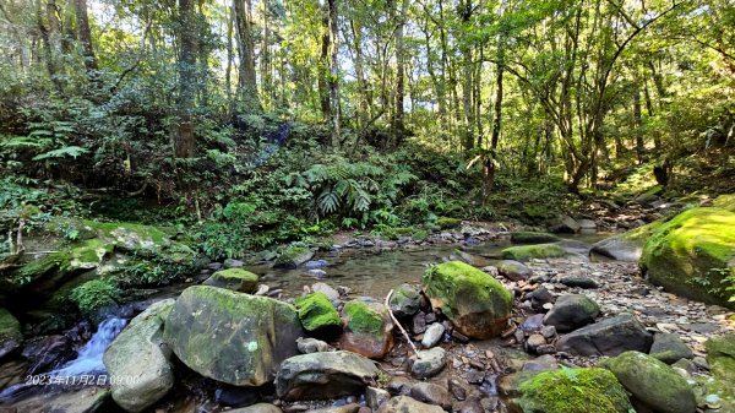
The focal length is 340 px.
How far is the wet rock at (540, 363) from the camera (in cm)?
320.1
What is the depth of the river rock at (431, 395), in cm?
293.6
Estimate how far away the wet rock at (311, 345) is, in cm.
352.1
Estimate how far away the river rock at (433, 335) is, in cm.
379.4
